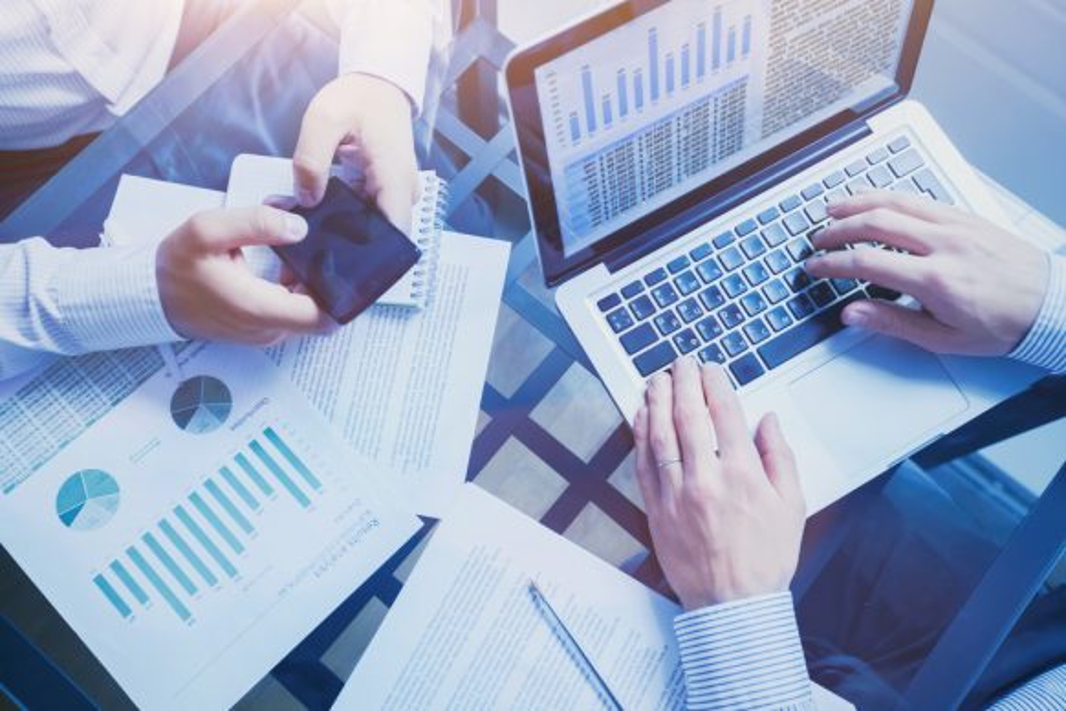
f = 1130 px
The camera is separated from the laptop key at (803, 336) by eighty-five centimetres.
The width of the black smartphone at (348, 253) is eight centimetres.
The estimated length of the laptop hinge is twenty-three centimetres.
Taking its longest dimension, the laptop key at (803, 336) measures about nine centimetres.
